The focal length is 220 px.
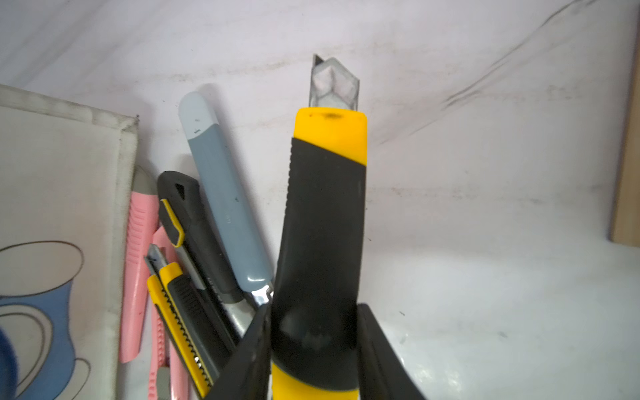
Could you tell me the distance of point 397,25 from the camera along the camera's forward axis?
0.480 feet

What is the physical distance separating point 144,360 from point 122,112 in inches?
8.18

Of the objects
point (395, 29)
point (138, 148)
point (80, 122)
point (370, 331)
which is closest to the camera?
point (370, 331)

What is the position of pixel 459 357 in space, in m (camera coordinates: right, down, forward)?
(0.088, 0.092, 0.134)

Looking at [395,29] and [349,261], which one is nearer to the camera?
[349,261]

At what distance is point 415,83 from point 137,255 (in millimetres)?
248

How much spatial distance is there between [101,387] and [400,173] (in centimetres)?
29.0

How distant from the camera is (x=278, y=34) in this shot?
167 mm

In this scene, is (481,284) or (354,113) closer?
(354,113)

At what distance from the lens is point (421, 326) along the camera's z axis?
13.9 cm

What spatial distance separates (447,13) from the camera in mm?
139

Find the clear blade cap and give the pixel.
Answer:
(334, 82)

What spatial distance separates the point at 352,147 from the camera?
0.091 m

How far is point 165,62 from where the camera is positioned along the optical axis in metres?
0.193

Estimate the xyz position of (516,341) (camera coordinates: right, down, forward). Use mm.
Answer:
(116, 79, 127)

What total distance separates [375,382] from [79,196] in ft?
0.787

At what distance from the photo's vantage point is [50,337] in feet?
0.525

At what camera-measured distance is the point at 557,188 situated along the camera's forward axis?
4.86 inches

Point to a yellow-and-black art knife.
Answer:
(325, 207)
